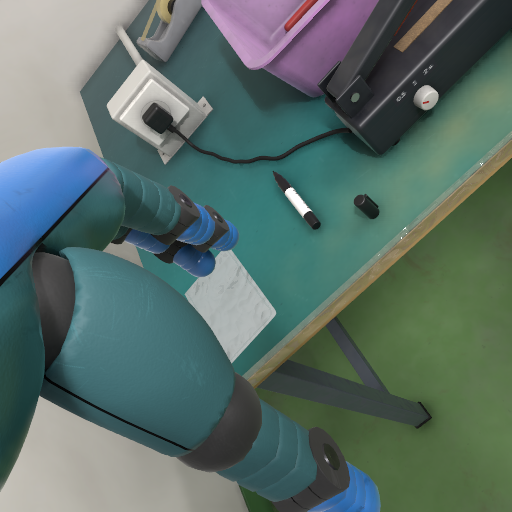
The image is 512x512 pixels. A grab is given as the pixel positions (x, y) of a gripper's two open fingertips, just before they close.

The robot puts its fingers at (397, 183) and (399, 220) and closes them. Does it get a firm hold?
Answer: No

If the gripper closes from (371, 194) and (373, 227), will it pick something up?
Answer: Yes

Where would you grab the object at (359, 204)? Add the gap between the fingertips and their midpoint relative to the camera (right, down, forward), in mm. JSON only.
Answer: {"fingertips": [[359, 223], [384, 197]], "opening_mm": 39, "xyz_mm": [131, -51, 535]}

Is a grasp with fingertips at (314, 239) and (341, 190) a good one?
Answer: No

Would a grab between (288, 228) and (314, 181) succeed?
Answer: Yes

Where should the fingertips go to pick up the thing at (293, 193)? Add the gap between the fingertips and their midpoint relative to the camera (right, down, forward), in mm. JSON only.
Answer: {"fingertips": [[287, 208], [306, 189]], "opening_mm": 36, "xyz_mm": [53, -74, 622]}

